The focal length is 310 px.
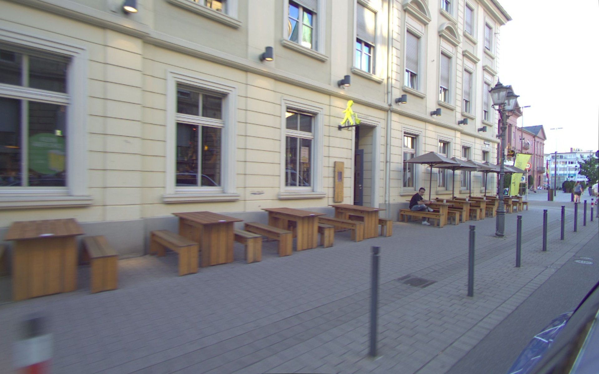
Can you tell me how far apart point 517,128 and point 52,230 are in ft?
277

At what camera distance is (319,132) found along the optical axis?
911 centimetres

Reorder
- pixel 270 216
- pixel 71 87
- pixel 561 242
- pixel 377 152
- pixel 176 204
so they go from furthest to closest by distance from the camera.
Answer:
pixel 377 152 → pixel 561 242 → pixel 270 216 → pixel 176 204 → pixel 71 87

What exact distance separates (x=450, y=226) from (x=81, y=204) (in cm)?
1035

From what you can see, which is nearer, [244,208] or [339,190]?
[244,208]

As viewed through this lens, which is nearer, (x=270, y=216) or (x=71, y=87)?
(x=71, y=87)

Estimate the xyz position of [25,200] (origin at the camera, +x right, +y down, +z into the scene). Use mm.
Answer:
(-4056, 242, 4655)

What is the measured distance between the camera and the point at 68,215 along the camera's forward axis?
5.09m

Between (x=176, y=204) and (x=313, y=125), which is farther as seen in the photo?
(x=313, y=125)

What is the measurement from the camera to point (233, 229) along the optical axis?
672 centimetres

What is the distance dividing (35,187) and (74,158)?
2.30 feet

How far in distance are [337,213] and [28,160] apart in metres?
6.87

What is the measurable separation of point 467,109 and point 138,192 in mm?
15948

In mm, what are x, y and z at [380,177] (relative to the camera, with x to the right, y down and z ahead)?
(3034, -207, 11068)

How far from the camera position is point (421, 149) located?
41.8 ft

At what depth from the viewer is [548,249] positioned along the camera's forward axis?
7.20m

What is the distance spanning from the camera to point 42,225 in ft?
15.1

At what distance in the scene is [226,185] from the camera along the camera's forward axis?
7.22m

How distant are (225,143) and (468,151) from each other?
1456cm

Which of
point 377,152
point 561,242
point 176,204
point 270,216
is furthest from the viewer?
point 377,152

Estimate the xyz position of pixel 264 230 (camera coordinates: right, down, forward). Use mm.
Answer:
(-670, 972, 6670)

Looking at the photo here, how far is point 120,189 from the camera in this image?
18.2 feet

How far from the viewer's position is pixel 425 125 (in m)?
12.9
